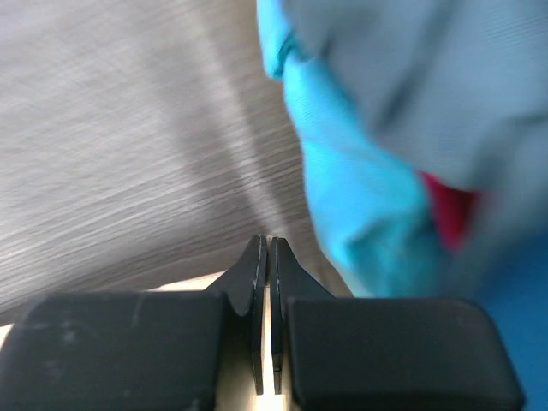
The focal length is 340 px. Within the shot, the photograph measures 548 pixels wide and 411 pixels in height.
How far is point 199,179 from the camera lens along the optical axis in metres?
0.205

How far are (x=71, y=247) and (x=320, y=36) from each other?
0.201m

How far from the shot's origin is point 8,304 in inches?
8.69

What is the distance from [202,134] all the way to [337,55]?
12.4 centimetres

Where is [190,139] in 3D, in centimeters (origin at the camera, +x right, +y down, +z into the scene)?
(-5.1, -3.9, 20.0)

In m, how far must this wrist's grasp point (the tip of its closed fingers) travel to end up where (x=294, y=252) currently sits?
0.067

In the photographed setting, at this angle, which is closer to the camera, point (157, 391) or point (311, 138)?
point (157, 391)

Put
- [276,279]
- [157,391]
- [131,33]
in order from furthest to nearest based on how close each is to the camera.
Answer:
[131,33] → [276,279] → [157,391]

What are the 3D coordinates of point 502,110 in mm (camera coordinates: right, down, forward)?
(47, -19, 69)

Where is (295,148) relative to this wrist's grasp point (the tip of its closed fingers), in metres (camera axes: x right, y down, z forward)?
(0.015, -0.052, 0.052)

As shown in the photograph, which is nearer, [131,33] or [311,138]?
[311,138]

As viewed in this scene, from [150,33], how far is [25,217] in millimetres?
138

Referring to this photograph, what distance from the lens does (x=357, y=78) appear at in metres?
0.088

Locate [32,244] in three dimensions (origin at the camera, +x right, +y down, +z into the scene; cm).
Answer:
(-15.6, 2.5, 21.3)

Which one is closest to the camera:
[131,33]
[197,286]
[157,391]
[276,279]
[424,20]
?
[157,391]

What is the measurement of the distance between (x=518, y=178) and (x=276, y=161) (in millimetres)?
144

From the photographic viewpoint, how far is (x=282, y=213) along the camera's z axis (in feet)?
0.685

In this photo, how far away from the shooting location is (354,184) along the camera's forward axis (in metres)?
0.110

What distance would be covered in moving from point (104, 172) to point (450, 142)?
193 mm

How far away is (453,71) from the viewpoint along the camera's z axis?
72 mm

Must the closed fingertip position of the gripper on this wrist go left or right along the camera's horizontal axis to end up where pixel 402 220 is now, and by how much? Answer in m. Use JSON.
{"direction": "right", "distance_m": 0.044}

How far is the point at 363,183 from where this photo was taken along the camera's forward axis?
0.108 metres

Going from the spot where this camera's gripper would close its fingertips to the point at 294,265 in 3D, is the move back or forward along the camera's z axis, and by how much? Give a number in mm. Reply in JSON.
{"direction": "back", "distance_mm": 43}

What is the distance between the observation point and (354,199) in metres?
0.112

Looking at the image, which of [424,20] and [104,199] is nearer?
[424,20]

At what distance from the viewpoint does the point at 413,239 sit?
111mm

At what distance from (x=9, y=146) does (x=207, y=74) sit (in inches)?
5.07
